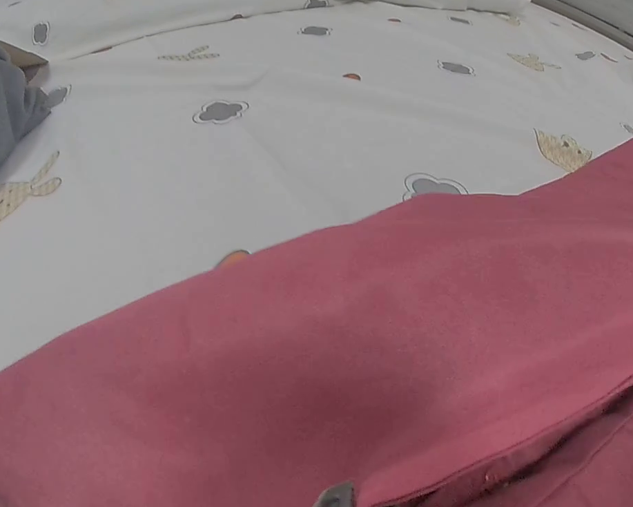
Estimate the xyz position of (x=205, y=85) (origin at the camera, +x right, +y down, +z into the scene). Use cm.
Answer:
(-10.8, -16.3, 33.4)

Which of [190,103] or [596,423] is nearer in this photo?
[596,423]

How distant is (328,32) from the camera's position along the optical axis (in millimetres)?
450

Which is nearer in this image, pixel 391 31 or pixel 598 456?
pixel 598 456

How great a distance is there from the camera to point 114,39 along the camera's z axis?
47.4 cm

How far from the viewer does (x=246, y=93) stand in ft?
1.044

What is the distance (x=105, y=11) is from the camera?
46.6 cm

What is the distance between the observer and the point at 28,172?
25.6cm

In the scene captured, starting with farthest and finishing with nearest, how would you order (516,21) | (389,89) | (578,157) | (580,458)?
(516,21) → (389,89) → (578,157) → (580,458)

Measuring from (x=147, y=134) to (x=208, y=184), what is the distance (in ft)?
0.320

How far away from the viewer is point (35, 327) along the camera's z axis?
160 mm

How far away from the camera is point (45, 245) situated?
19.9 cm

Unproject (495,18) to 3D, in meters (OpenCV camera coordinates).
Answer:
(0.331, -0.469, 0.591)

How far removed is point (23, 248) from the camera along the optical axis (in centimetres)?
19.8

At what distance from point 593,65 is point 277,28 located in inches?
20.01

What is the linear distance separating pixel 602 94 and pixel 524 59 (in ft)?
0.390

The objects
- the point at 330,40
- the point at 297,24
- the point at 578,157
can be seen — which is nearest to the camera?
the point at 578,157

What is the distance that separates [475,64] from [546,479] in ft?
1.481

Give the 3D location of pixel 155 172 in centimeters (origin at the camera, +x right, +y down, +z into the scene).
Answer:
(-11.1, -5.8, 24.1)

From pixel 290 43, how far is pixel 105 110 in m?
0.231

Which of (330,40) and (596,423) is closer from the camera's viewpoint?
(596,423)

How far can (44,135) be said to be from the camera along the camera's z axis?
29.4cm

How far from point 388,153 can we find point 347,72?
0.506 feet
